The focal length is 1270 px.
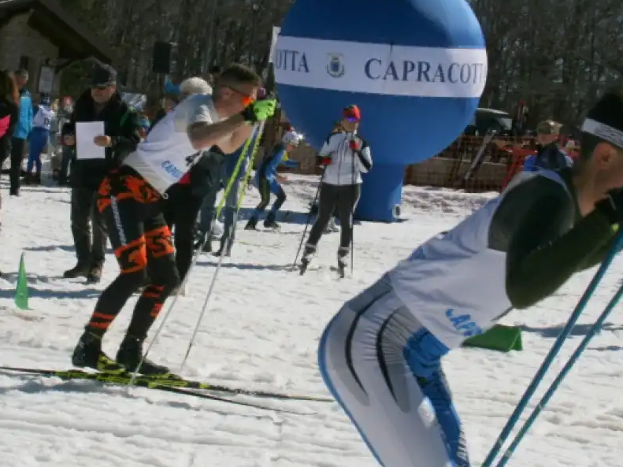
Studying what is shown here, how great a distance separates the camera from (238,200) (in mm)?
11577

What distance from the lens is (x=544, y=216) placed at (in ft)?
9.62

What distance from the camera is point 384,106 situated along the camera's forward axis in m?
19.1

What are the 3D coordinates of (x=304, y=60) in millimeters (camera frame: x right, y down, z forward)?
(-115, -2594, 19233)

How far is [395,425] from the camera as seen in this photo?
3124mm

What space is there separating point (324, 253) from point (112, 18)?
39.1 m

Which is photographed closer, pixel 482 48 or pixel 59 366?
pixel 59 366

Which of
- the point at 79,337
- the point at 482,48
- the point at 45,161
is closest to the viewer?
the point at 79,337

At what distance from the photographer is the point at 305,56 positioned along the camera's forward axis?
19.2 meters

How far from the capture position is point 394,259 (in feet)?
47.8

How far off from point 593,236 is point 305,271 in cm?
958

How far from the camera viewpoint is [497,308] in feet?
10.5

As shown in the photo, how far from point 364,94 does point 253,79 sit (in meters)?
12.8

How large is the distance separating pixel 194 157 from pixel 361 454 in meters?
1.99

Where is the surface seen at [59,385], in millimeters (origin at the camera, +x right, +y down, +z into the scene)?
(-1255, 757, 6258)

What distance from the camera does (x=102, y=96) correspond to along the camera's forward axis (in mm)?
10375

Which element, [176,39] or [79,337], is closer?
[79,337]

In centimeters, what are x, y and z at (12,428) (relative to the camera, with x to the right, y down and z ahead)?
(-128, 83, 535)

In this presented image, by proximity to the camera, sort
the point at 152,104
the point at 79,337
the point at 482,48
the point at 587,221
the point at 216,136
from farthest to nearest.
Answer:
the point at 482,48, the point at 152,104, the point at 79,337, the point at 216,136, the point at 587,221

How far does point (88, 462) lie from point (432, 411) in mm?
2184

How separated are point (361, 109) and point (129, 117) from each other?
30.3 ft

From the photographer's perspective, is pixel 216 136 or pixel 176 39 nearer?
pixel 216 136

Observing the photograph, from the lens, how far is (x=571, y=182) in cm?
315
